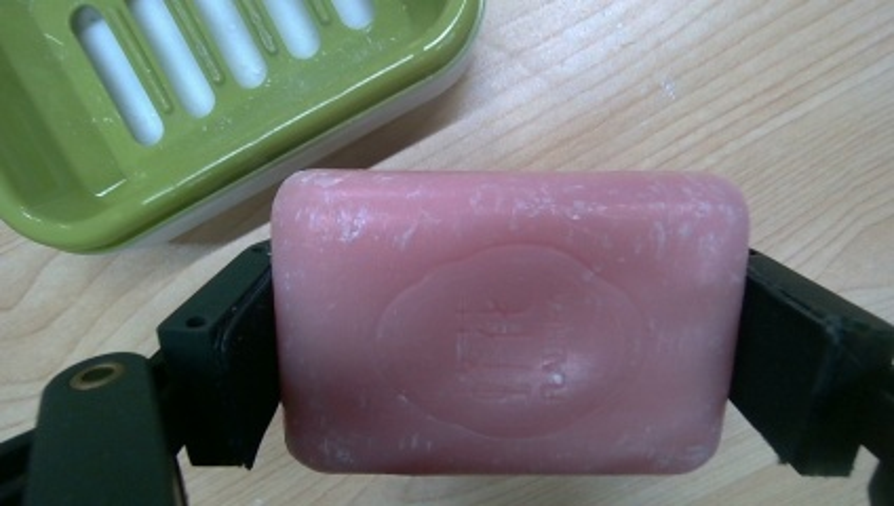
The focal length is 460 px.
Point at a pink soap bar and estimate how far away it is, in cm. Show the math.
Pixel: (511, 302)
Endpoints: (278, 321), (736, 324)
Apparent span = √((736 − 278)² + (324 − 321)²) = 458 px
True span ≈ 7.2 cm
Depth = focal length × true span ÷ apparent span = 460 × 7.2 ÷ 458 = 7.2 cm
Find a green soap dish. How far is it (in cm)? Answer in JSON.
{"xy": [176, 100], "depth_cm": 13.1}
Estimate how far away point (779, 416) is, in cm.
6.9
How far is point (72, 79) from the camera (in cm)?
12.9
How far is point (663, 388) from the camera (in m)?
0.072
